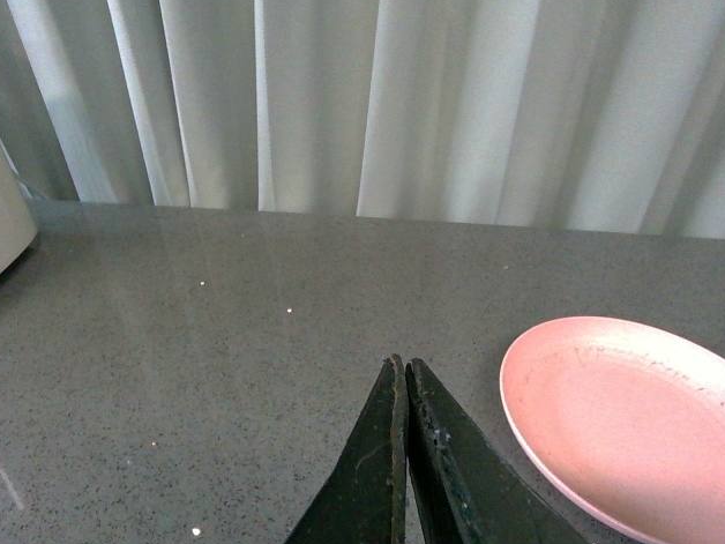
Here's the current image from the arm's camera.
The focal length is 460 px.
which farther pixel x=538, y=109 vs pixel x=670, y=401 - pixel x=538, y=109
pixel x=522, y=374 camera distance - 41.0 centimetres
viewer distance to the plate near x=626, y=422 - 37.6 centimetres
